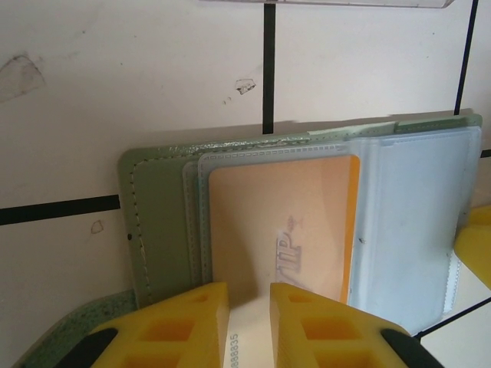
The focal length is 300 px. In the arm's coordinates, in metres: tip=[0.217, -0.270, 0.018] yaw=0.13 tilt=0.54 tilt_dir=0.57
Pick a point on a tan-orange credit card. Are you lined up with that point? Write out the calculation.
Tan-orange credit card: at (284, 222)
Spot straight below the gripper: (241, 288)
Offset right in the image ≈ 0.016 m
Offset up in the image ≈ 0.020 m
Image right, in the arm's axes = (cos(yaw), sin(yaw)) = (cos(0.13), sin(0.13)) = (0.992, 0.130)
Image up, in the arm's axes = (-sin(yaw), cos(yaw)) = (-0.130, 0.992)
Move = offset right × image right + offset up × image up = 0.016 × (0.992, 0.130) + 0.020 × (-0.130, 0.992) = (0.013, 0.022) m
Goal = tip + move = (0.217, -0.270) + (0.013, 0.022) = (0.230, -0.248) m
Distance to move = √(0.013² + 0.022²) = 0.026 m
Lined up (within 0.02 m)? 0.026 ≥ 0.02, so no
